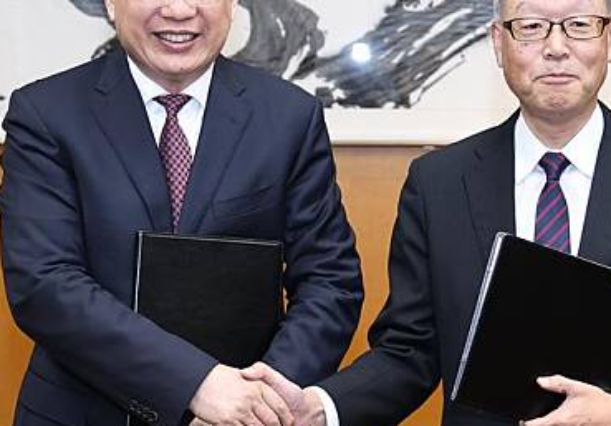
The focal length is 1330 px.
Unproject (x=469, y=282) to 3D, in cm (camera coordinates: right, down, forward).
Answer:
(25, 11, 205)

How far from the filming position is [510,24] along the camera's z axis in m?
2.05

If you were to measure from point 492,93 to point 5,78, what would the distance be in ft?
4.31

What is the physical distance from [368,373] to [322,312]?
0.13 meters

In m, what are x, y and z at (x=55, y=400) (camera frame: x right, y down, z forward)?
(-0.41, 0.30, 2.18)

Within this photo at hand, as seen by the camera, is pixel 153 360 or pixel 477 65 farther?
pixel 477 65

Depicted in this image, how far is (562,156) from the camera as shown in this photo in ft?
6.73

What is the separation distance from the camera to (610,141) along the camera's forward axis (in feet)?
6.72

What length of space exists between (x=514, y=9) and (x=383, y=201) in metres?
1.64

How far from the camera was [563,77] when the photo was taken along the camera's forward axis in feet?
6.56

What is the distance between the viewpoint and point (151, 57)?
7.20 ft

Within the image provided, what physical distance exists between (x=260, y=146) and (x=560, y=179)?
497mm

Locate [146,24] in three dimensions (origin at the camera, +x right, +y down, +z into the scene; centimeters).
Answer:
(-26, -31, 218)

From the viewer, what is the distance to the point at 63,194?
215cm

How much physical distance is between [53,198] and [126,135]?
16 cm

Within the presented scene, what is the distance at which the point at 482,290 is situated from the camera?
186cm

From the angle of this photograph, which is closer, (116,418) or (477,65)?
(116,418)

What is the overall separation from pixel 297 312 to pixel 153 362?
0.29 meters

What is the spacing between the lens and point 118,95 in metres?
2.22

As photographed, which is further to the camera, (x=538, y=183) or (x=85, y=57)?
(x=85, y=57)

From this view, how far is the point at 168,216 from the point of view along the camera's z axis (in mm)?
2150
